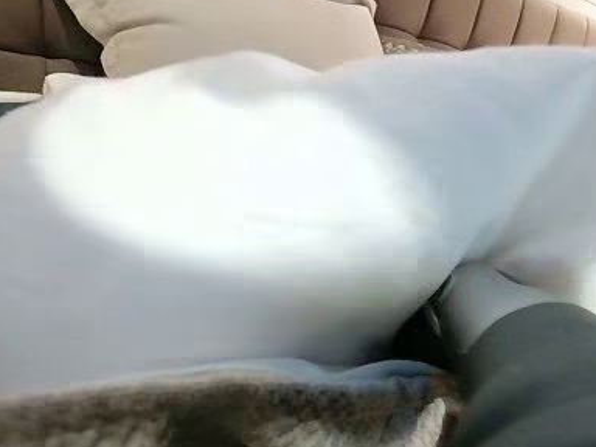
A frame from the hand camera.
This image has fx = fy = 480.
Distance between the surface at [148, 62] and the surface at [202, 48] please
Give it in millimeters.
The distance is about 93 mm.

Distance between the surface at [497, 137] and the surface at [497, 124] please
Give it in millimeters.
The distance is about 2 mm.

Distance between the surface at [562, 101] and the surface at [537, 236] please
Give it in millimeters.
The distance is about 24 mm.

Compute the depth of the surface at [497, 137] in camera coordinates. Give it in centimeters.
I'd say 8.3 cm.

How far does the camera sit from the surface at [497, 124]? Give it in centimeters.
8.3 cm or so.

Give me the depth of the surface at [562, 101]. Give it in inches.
Roughly 3.3 in.

